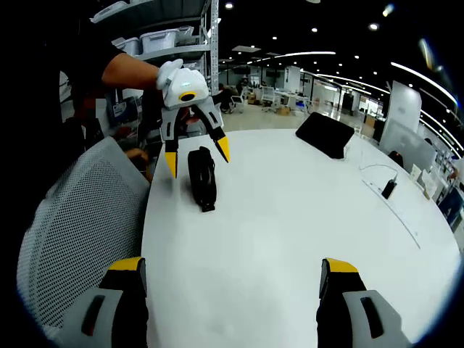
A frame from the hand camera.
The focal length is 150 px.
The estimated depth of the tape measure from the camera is 10.5 inches.
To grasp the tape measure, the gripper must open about 1.8 inches.
